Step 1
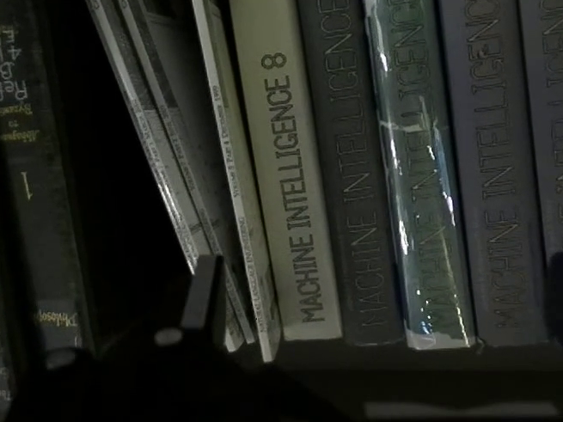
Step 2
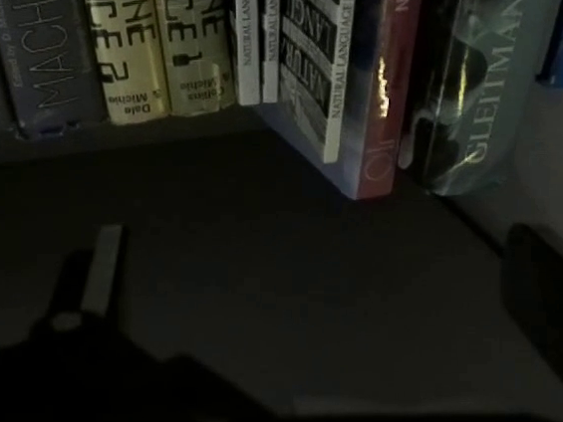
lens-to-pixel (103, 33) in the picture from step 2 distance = 0.27 m
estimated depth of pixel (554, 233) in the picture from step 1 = 0.36 m
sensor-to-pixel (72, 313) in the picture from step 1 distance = 0.34 m
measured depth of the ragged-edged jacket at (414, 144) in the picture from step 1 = 0.35 m
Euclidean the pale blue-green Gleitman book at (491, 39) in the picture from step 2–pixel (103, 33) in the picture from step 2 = 0.15 m
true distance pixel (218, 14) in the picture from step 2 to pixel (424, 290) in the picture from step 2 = 0.18 m
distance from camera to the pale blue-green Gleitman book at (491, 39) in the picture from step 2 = 0.25 m
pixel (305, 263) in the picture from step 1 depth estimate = 0.39 m
